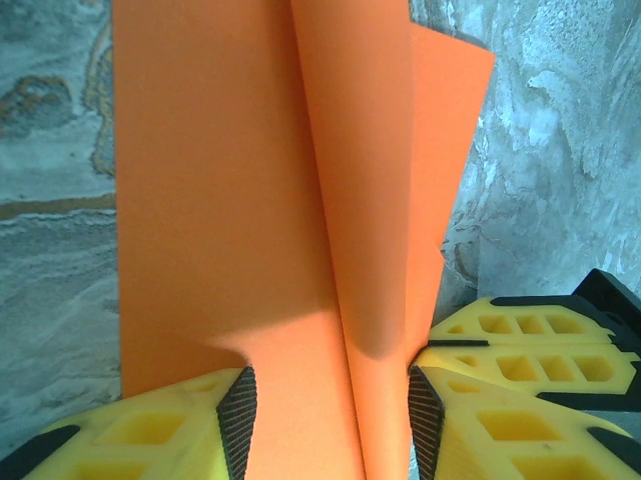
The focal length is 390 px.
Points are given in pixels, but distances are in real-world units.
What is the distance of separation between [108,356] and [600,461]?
0.078m

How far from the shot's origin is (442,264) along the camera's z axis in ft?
0.431

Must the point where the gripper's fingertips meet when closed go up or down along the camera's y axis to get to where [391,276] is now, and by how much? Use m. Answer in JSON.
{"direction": "up", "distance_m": 0.026}

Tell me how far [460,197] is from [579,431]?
81 mm

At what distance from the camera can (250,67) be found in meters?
0.066

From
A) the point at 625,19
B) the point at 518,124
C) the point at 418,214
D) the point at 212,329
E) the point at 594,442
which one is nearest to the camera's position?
the point at 594,442

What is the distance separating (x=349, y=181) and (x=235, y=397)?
1.94 inches

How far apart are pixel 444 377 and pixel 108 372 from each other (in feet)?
0.212

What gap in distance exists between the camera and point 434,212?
11.7cm

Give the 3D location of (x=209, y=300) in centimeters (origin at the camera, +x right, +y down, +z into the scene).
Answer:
(-2.3, 1.2, 7.8)

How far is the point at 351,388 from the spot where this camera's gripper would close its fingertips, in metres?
0.029

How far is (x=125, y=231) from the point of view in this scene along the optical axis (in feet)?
0.207

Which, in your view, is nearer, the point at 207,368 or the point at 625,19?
the point at 207,368

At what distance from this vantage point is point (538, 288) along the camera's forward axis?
22.2 cm

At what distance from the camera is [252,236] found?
79 mm

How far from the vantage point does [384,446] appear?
126 millimetres

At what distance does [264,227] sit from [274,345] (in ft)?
0.101

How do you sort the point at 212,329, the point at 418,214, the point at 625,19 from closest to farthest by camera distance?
the point at 212,329
the point at 418,214
the point at 625,19

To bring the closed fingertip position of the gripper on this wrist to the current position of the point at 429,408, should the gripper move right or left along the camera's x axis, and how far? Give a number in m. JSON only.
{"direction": "right", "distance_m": 0.019}

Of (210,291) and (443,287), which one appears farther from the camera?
(443,287)

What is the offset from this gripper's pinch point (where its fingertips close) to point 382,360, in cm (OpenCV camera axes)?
(1.4, -0.3, 1.3)

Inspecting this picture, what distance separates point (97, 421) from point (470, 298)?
0.456 feet

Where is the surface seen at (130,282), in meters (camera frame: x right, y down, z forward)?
(-0.033, 0.007, 0.067)

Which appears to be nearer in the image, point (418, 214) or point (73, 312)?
point (73, 312)

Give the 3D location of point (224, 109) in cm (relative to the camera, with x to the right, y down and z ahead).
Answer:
(-1.7, -2.2, 6.6)

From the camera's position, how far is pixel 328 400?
0.375ft

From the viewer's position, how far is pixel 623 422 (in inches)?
4.16
